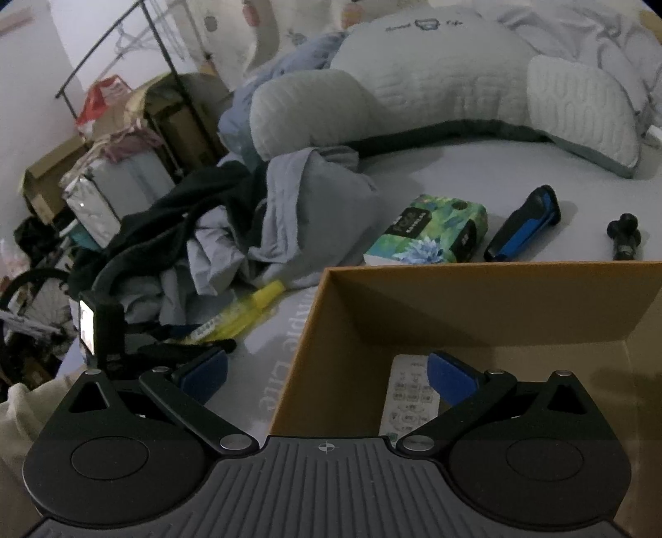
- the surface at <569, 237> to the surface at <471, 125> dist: 30 cm
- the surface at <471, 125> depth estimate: 49 cm
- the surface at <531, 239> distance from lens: 30 cm
